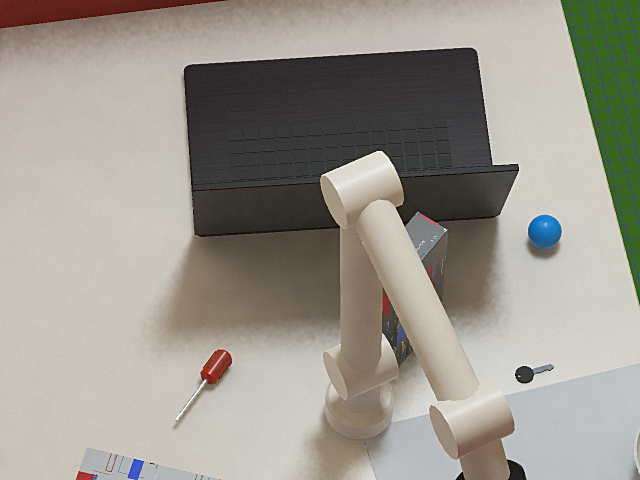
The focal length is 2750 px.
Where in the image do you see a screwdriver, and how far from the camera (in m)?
(210,374), 3.109 m

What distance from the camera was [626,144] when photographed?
173.21 inches

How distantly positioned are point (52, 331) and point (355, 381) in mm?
391

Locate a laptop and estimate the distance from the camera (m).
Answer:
(335,131), 3.299 m

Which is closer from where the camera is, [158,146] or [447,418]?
[447,418]

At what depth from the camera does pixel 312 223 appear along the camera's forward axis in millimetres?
3210

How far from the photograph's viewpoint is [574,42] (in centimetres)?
450.7

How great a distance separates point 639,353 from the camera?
315.3 centimetres

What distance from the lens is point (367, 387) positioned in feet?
9.85

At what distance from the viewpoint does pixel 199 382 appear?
123.16 inches

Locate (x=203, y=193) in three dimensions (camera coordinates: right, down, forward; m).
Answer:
(-0.128, -0.051, 3.022)

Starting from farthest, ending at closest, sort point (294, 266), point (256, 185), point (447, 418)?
point (294, 266), point (256, 185), point (447, 418)

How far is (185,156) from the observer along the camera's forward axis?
129.66 inches

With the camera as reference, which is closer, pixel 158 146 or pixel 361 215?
pixel 361 215

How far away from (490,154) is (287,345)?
1.159 feet

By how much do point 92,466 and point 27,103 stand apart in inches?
19.86

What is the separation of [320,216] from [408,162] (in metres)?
0.16

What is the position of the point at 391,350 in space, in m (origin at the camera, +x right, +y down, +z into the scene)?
(0.078, 0.121, 2.998)

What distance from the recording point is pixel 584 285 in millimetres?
3201
